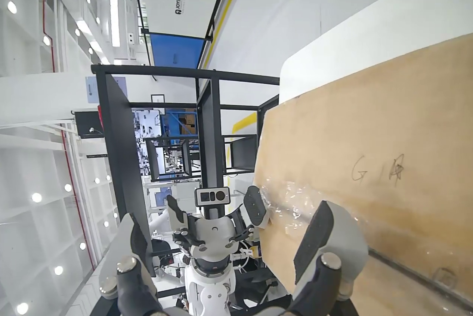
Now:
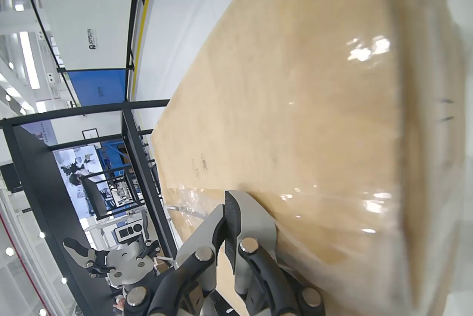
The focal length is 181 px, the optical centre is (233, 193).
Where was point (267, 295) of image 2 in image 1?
on the gripper
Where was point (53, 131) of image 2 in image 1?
[126, 90]
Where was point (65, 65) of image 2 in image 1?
[148, 27]
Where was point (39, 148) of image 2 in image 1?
[123, 102]
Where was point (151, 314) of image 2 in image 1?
on the gripper
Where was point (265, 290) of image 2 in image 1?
on the gripper
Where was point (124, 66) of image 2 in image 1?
[203, 36]
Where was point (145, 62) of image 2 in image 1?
[225, 35]
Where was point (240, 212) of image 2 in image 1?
moved
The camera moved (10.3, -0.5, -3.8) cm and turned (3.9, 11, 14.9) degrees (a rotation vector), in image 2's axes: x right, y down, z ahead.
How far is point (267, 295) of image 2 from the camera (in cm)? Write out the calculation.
In image 1: it moves with the camera, so can't triangulate
Depth ~ 6.8 cm
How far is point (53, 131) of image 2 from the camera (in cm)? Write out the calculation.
In image 1: (126, 90)
Lens distortion: too large to triangulate
Depth ~ 240.9 cm
